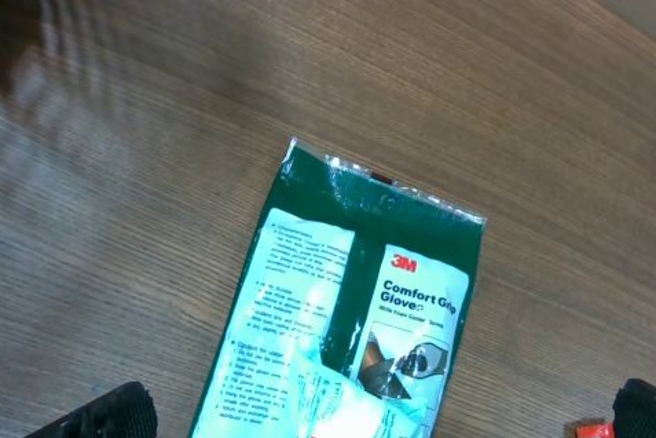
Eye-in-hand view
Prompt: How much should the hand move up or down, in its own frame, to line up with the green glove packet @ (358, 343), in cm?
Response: down: 8.6

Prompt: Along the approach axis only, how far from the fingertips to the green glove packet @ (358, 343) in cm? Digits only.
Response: 13.1

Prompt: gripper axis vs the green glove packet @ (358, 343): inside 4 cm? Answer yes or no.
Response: No.

